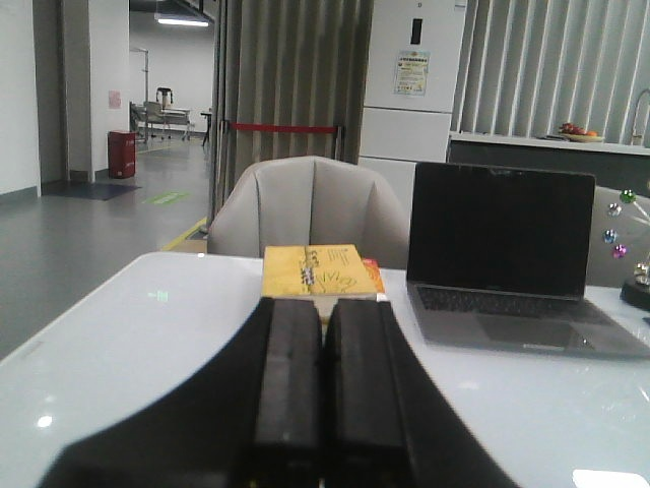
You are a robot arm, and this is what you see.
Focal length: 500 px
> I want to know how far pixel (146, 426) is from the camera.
About 6.9 cm
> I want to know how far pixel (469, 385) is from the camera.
About 55.4 cm
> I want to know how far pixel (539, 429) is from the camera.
About 48.4 cm
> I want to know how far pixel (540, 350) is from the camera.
About 64.2 cm
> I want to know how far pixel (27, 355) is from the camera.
About 55.2 cm
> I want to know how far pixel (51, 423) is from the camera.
About 44.4 cm
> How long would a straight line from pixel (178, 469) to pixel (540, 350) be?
About 66.4 cm
